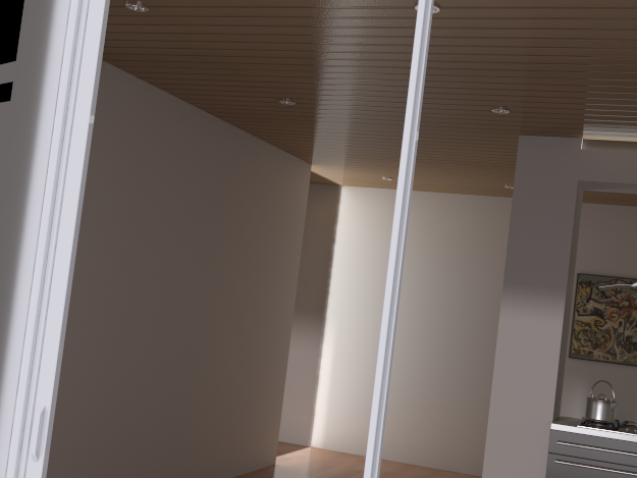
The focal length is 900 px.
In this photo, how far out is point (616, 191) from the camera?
5873 millimetres

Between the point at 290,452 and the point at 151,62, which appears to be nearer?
the point at 151,62

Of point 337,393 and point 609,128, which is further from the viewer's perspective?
point 337,393

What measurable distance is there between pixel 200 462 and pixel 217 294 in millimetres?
1254

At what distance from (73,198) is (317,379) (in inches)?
261

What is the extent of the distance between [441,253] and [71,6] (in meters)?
6.40

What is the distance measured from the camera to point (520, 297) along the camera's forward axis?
224 inches

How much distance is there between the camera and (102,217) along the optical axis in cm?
536

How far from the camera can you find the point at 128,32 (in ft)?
15.0

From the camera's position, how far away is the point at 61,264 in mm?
2849

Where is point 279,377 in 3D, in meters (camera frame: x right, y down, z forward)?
(-0.34, 1.22, 7.95)

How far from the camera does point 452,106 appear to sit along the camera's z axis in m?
5.26

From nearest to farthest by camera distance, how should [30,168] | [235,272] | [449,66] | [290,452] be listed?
[30,168], [449,66], [235,272], [290,452]

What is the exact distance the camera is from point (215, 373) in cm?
683

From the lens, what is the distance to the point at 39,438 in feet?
9.22

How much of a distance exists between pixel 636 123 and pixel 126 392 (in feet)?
11.5

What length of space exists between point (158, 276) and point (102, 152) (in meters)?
1.02

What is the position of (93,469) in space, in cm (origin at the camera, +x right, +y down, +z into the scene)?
(-135, 139, 548)

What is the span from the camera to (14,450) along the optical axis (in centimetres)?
281

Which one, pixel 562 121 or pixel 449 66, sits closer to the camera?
pixel 449 66

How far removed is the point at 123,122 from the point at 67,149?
8.72 ft

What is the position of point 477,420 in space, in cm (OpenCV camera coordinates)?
(153, 175, 861)

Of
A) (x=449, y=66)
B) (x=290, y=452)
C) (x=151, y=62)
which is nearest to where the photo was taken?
(x=449, y=66)
